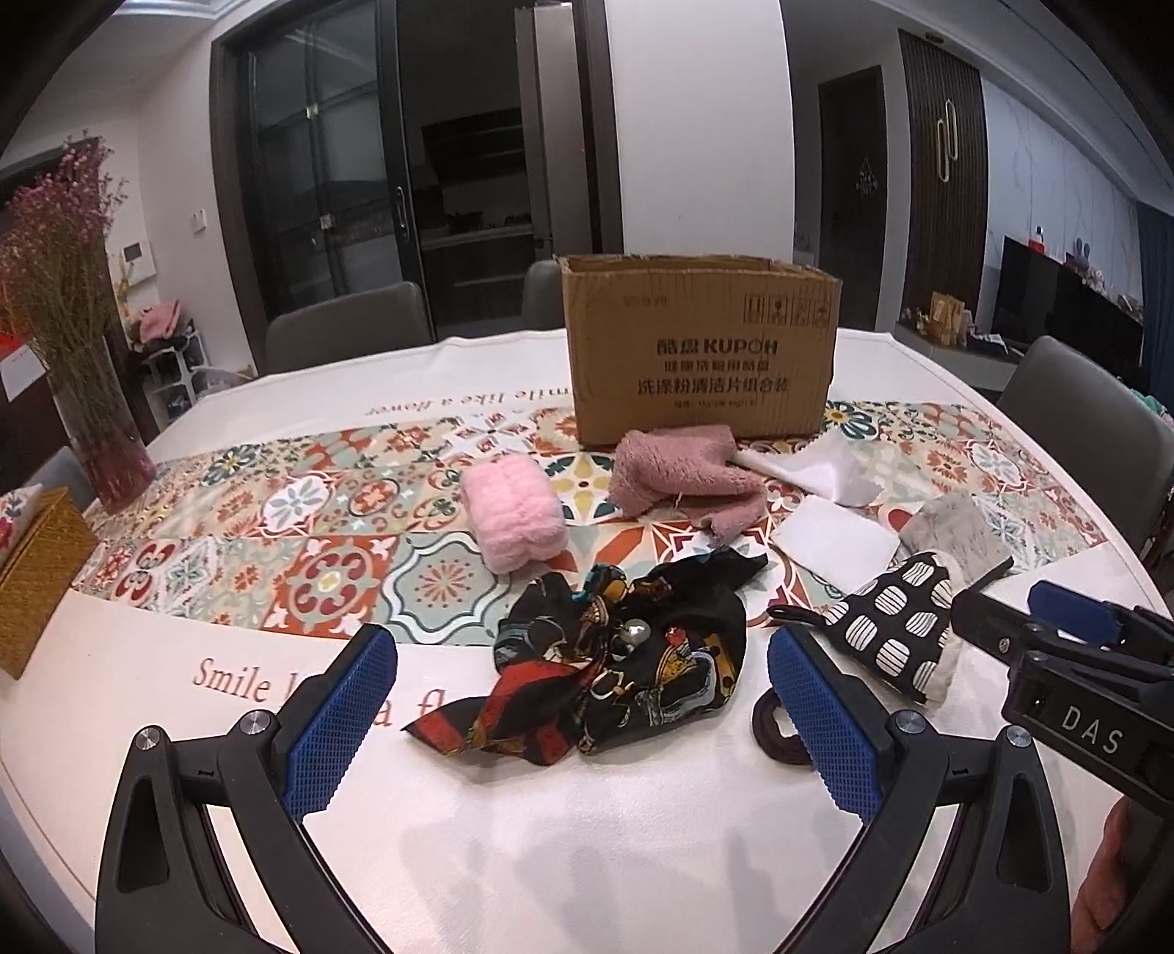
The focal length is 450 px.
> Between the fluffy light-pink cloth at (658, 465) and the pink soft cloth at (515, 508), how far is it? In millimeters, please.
about 99 mm
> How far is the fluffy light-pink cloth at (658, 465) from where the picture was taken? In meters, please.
about 0.297 m
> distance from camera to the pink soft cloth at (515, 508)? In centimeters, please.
about 26.6 cm
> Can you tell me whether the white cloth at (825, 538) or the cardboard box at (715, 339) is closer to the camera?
the white cloth
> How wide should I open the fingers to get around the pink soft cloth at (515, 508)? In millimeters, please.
about 54 mm
